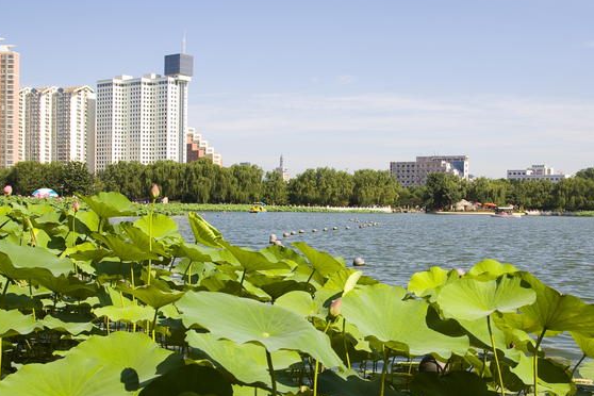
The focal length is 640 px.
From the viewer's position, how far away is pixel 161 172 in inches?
3097

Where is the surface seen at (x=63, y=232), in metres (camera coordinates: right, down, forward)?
(-1.62, 0.25, 4.62)

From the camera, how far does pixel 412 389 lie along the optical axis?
2049 mm

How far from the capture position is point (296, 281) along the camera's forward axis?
9.16 feet

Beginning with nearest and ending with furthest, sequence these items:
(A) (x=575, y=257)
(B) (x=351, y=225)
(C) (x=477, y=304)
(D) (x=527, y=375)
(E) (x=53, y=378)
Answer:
(E) (x=53, y=378)
(C) (x=477, y=304)
(D) (x=527, y=375)
(A) (x=575, y=257)
(B) (x=351, y=225)

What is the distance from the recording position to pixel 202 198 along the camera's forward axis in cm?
7567

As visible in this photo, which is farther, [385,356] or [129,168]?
[129,168]

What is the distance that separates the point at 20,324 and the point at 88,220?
178 cm

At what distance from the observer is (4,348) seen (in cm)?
394

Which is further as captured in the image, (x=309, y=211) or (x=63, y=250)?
(x=309, y=211)

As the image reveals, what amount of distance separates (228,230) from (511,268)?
79.5 feet

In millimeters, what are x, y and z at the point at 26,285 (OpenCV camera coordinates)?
(-1907, 635, 4687)

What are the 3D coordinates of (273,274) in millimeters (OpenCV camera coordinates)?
(-103, 341, 2831)

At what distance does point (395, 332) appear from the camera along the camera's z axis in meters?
1.89

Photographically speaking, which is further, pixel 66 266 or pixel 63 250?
pixel 63 250

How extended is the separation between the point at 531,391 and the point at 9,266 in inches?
91.2

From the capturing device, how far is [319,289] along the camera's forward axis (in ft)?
9.06

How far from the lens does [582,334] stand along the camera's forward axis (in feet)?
6.64

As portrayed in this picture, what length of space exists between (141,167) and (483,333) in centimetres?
8155

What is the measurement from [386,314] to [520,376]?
789 mm

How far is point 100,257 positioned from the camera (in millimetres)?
3103

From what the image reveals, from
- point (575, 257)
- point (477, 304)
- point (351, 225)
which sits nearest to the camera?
point (477, 304)

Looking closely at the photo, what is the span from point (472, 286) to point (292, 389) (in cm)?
65
